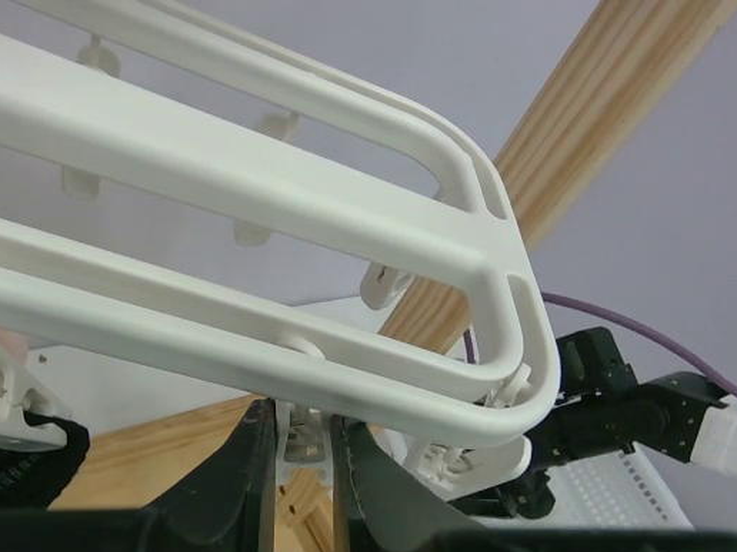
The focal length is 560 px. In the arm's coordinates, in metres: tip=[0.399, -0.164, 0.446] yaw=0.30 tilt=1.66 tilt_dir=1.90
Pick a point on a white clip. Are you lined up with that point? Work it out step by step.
White clip: at (303, 447)
Spot straight below the gripper: (303, 414)
Error right in the picture: about -0.001 m
Error up in the picture: about -0.012 m
Picture right, in the arm's axes = (cos(yaw), sin(yaw)) = (cos(0.30), sin(0.30)) = (0.955, 0.296)
Picture up, in the arm's axes = (-sin(yaw), cos(yaw)) = (-0.296, 0.955)
Move = error right * picture right + error up * picture up = -0.001 * (0.955, 0.296) + (-0.012) * (-0.296, 0.955) = (0.003, -0.012) m
Target = tip + move = (0.399, -0.164) + (0.003, -0.012) = (0.402, -0.176) m
Distance to move = sqrt(0.003^2 + (-0.012)^2) = 0.012 m
Lined up (within 0.02 m)? 0.012 < 0.02, so yes
